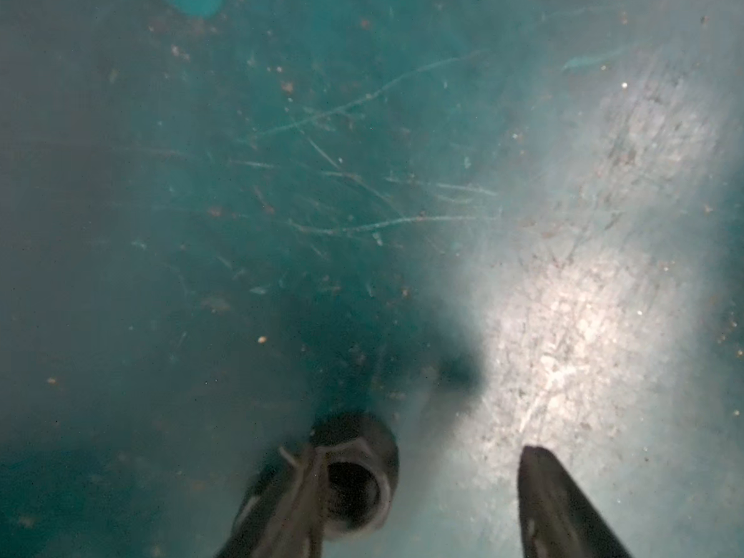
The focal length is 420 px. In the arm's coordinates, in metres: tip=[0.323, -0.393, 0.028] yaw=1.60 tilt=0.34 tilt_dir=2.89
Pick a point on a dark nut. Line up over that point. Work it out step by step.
Dark nut: at (357, 480)
Where the gripper would land: (419, 433)
Gap right in the image ≈ -0.015 m
Gap up in the image ≈ -0.008 m
Image right, in the arm's axes = (cos(yaw), sin(yaw)) = (cos(1.60), sin(1.60)) = (-0.029, 1.000)
Image up, in the arm's axes = (-sin(yaw), cos(yaw)) = (-1.000, -0.029)
Move = gap right · image right + gap up · image up = -0.015 · (-0.029, 1.000) + (-0.008) · (-1.000, -0.029) = (0.008, -0.015) m
Target = tip + move = (0.323, -0.393) + (0.008, -0.015) = (0.331, -0.408) m
Distance to move = √(0.008² + (-0.015)²) = 0.017 m
Lined up before the move (within 0.02 m)? 0.017 < 0.02, so yes
